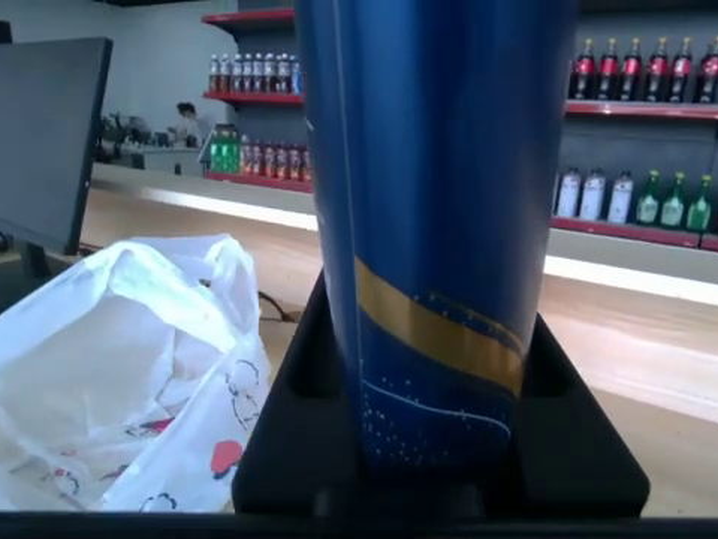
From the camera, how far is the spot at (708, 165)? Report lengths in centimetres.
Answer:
179.1 centimetres
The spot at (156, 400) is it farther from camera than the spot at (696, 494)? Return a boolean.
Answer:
true
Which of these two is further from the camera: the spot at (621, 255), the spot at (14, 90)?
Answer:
the spot at (14, 90)
